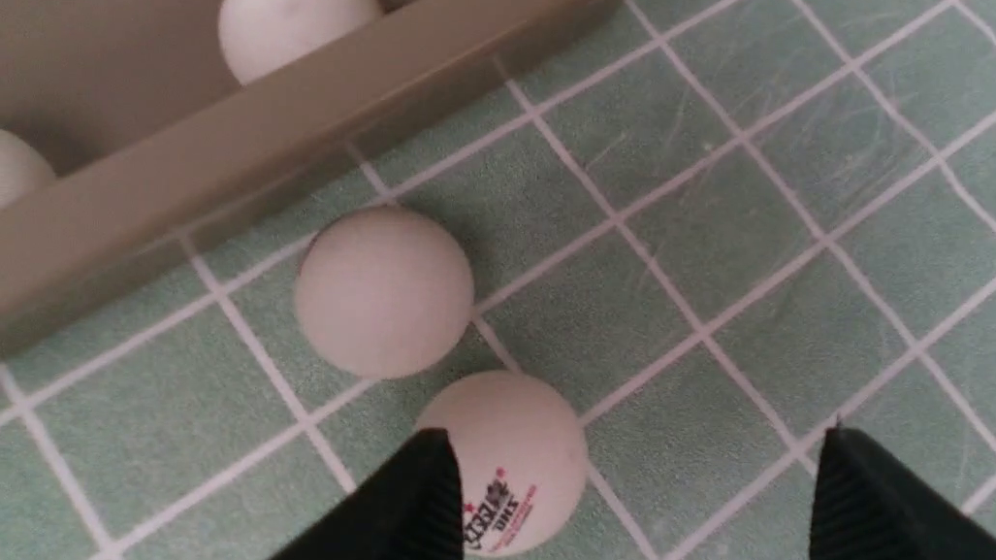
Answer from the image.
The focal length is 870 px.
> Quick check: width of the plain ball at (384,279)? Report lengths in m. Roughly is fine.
Probably around 0.04 m.
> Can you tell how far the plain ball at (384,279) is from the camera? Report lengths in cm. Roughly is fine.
Roughly 19 cm from the viewpoint.
